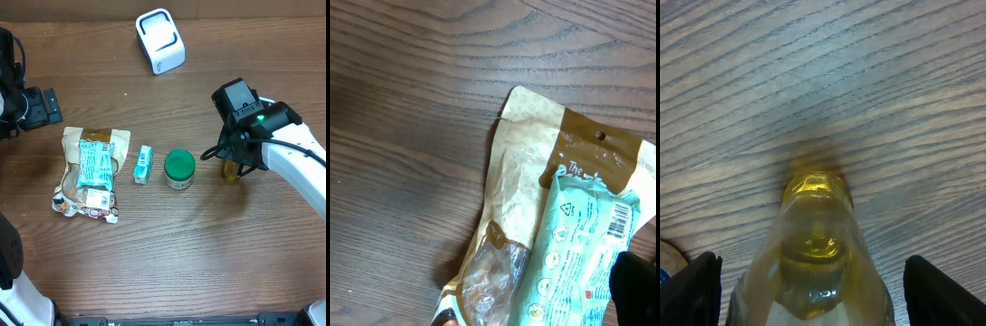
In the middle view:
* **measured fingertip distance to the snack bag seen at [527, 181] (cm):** 12.9
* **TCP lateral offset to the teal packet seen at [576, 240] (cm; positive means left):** -8.5
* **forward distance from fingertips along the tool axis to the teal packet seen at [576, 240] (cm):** 8.9
